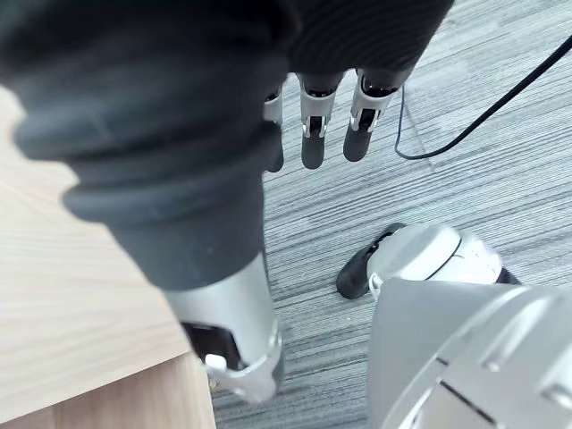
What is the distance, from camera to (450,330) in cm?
11.1

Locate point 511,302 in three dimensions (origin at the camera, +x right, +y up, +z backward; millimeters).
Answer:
(88, -29, -101)

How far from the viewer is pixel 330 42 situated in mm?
66

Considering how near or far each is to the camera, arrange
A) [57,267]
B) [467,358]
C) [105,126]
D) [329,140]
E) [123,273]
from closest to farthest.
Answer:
[105,126] → [467,358] → [57,267] → [123,273] → [329,140]

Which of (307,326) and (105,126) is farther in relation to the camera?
(307,326)

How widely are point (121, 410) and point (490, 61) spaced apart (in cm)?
108.1

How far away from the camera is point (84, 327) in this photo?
14.24 inches

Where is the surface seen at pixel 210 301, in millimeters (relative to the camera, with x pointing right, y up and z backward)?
(-14, -16, -58)

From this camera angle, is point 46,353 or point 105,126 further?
point 46,353

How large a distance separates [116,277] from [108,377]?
145 mm

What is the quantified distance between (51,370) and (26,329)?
5.6 cm

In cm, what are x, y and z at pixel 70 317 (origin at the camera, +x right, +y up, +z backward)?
(-26.8, -12.0, -34.9)

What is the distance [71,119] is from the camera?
0.041m

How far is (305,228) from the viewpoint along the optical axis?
24.09 inches

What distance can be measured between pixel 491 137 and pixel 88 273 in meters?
0.758

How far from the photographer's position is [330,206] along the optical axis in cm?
60.6

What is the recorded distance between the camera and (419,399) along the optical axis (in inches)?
4.04

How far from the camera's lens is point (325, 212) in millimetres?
606

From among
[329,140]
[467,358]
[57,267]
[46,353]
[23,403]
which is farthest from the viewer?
[329,140]

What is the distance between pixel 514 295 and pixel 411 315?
48 millimetres

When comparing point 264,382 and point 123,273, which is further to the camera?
point 123,273

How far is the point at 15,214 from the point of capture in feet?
1.070

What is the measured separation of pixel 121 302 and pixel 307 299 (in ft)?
1.134
